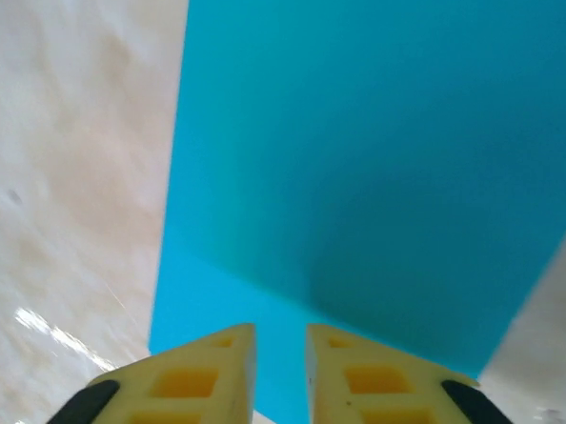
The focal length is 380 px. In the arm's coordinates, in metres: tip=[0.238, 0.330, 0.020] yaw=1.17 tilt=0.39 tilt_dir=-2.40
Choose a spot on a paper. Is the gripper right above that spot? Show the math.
Paper: pixel (374, 138)
Going straight down, the gripper lands at: (298, 310)
Offset right in the image ≈ 0.018 m
Offset up in the image ≈ 0.049 m
Image right, in the arm's axes = (cos(yaw), sin(yaw)) = (cos(1.17), sin(1.17)) = (0.390, 0.921)
Image up, in the arm's axes = (-sin(yaw), cos(yaw)) = (-0.921, 0.390)
Move = offset right × image right + offset up × image up = 0.018 × (0.390, 0.921) + 0.049 × (-0.921, 0.390) = (-0.038, 0.036) m
Target = tip + move = (0.238, 0.330) + (-0.038, 0.036) = (0.200, 0.366) m
Distance to move = √((-0.038)² + 0.036²) = 0.052 m
Lined up (within 0.02 m)? 0.052 ≥ 0.02, so no
